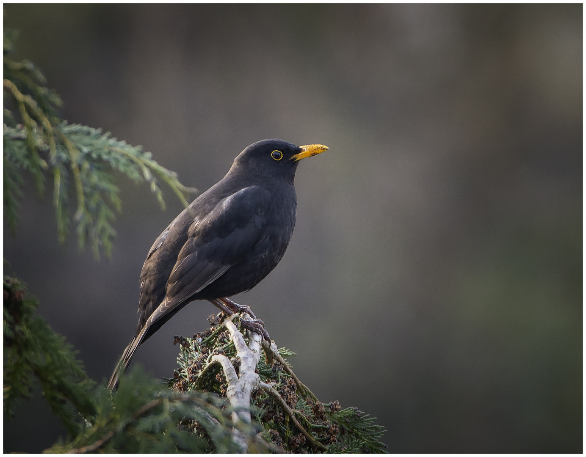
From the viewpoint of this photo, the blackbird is 20.4 inches away.
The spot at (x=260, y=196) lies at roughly 21.0 inches from the camera.
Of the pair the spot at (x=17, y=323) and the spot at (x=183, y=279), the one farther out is the spot at (x=183, y=279).
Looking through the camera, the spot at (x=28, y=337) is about 10.7 inches away.
